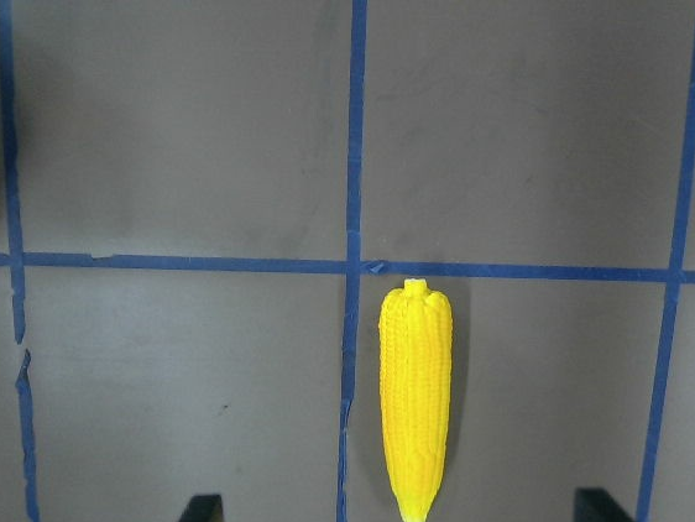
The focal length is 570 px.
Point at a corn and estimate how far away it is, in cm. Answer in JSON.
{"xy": [414, 324], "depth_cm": 37.6}
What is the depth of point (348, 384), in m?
0.431
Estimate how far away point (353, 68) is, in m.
0.391
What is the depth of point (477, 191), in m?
0.407
